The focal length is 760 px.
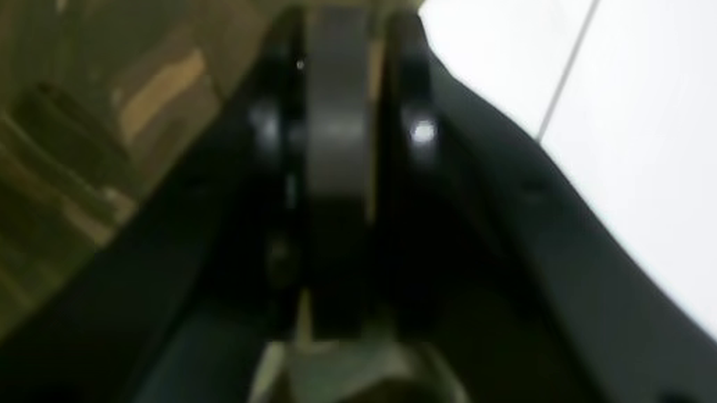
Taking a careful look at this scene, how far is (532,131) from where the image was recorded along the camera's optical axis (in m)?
0.20

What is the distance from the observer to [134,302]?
0.225 feet

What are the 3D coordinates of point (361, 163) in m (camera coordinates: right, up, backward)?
(0.000, 0.005, -0.095)

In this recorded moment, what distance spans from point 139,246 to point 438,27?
0.445 feet

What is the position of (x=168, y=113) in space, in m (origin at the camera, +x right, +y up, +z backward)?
(-0.042, 0.020, -0.168)

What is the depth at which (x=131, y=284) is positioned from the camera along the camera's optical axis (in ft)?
0.23

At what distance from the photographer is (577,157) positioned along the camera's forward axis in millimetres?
196

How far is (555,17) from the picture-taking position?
194mm

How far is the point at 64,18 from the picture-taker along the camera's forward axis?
19.3 centimetres

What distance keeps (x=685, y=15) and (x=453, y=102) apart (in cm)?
12.7

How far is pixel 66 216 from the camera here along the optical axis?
193mm

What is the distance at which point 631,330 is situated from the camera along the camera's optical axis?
0.213 feet

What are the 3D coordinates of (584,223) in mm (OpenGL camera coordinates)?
(23, -2, -77)

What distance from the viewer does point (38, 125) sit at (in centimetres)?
19.3

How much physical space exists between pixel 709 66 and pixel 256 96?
14.4 cm
